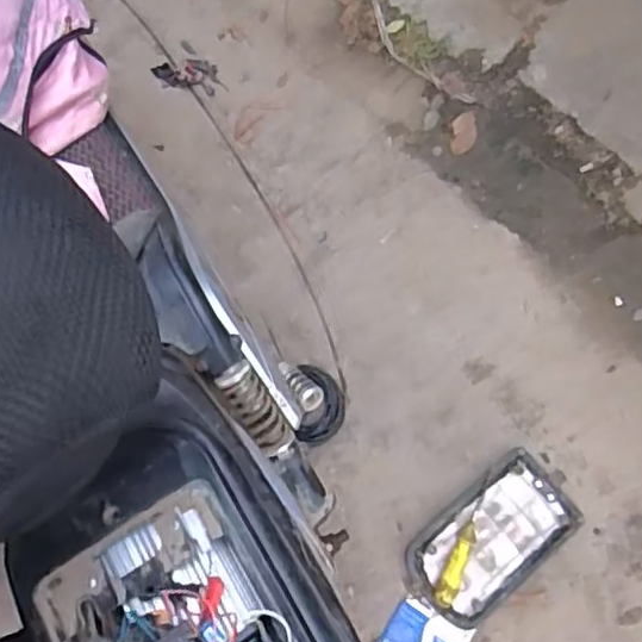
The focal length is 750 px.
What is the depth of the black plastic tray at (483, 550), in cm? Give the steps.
Edge pixels: (418, 599), (550, 475)
Physical span ≈ 27.0 cm
Span in pixels = √((550 - 418)² + (599 - 475)²) = 181 px
Depth = focal length · physical span / span in pixels = 750 · 27.0 / 181 = 111.9 cm
